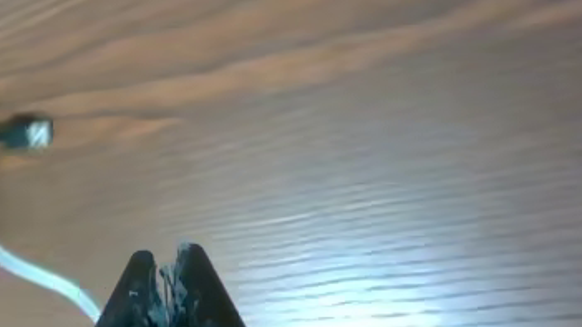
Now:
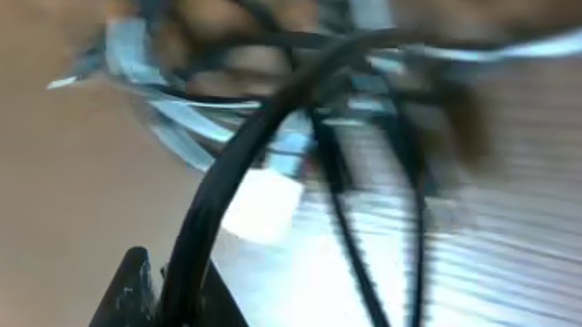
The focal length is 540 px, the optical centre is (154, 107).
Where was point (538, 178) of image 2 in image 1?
[263, 177]
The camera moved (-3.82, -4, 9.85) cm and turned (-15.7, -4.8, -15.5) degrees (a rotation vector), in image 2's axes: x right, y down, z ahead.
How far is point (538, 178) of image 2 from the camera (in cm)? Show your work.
Same point in image 1: (263, 177)
Lens distortion: small
Corrected for the turn = (263, 177) rotated by (15.7, 4.8, 15.5) degrees = (307, 63)
Disparity in x = 307 - 538 = -231 px
Pixels from centre = 307 - 154 = 153 px
Depth = (focal length × move right - pixels from centre × move ahead) / disparity = (540 × (-3.82) - 153 × 9.85) / (-231) = (-2062.8 - 1507.05) / (-231) = -3569.85 / (-231) = 15.5 cm
